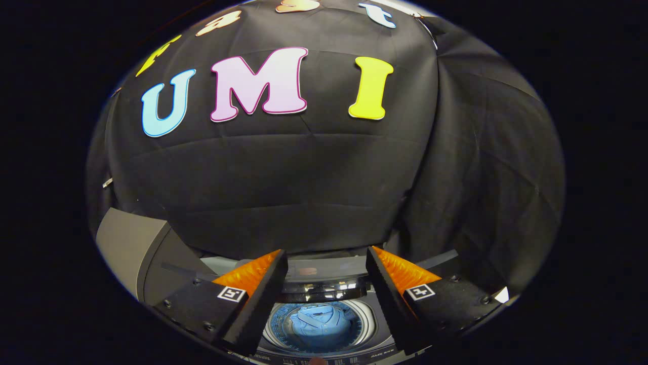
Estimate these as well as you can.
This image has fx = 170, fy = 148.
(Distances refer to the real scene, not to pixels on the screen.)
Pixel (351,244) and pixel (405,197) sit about 43.4 cm from each other.
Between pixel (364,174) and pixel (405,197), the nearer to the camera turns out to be pixel (364,174).
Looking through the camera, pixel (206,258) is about 78.8 cm away.
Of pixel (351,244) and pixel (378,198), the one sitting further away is pixel (351,244).
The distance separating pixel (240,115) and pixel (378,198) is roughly 71.2 cm.
